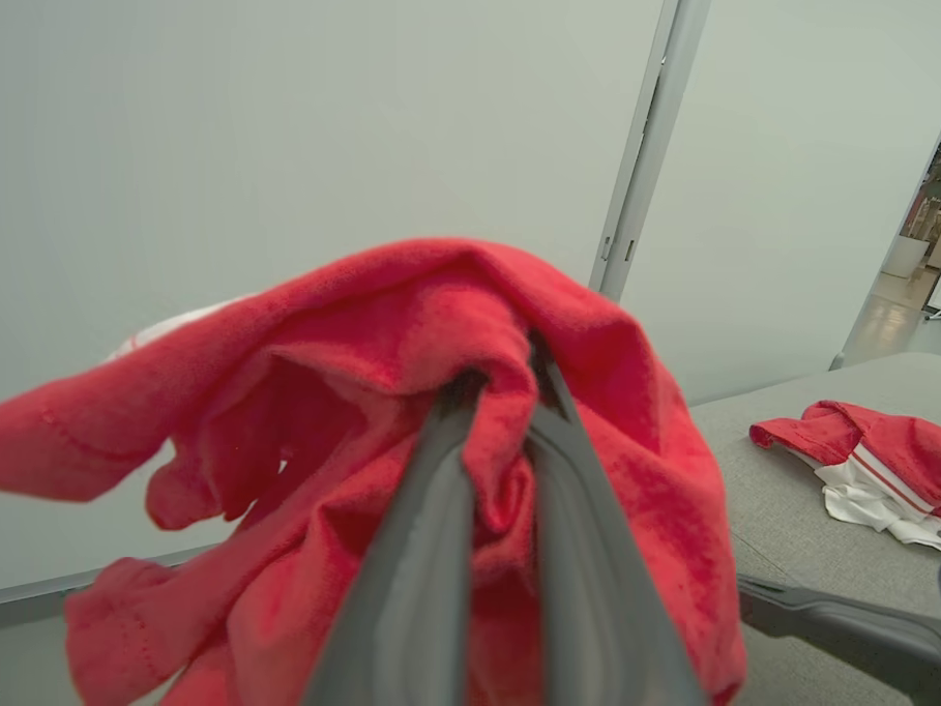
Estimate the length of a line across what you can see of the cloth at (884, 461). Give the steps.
True span ≈ 10.5 cm
Edges: (863, 524), (901, 415)
Span in pixels = √((901 - 863)² + (524 - 415)²) = 115 px
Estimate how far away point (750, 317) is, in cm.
106.2
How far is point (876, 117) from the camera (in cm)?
100.9
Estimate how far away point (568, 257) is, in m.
0.741
